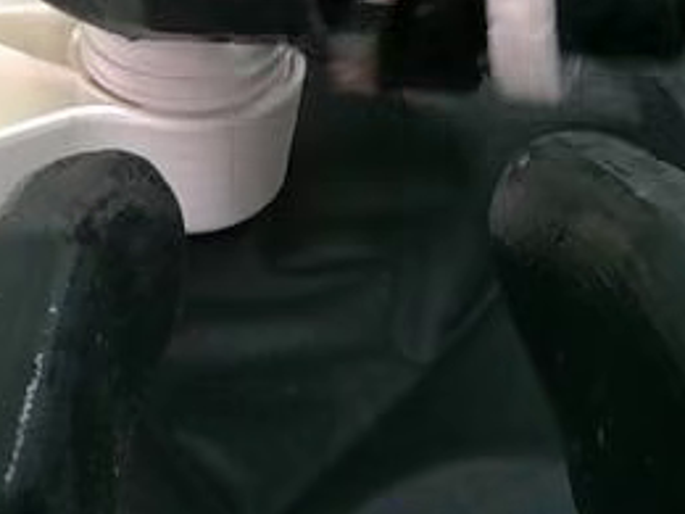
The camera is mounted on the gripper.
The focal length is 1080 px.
The image puts the point at (428, 180) at a depth of 27.6 centimetres.
The point at (69, 346) and the point at (541, 167) differ in depth, and the closer of them is the point at (69, 346).
From the viewpoint of this photo, the point at (512, 301) is 9.8 centimetres away.
From the lens, the point at (385, 6) is about 19.2 centimetres away.
